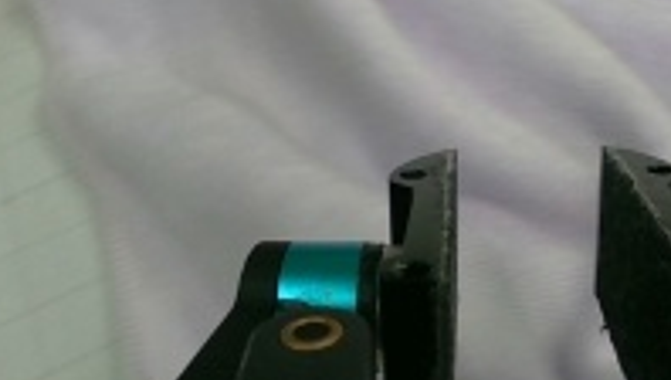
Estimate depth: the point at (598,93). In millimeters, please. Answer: 201 mm
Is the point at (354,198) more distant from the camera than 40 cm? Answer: no
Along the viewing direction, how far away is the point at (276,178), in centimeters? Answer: 20.7 cm
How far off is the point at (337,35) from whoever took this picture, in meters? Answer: 0.224 m
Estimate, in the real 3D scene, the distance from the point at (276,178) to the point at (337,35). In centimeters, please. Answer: 4.9 cm
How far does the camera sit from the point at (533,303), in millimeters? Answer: 171 mm
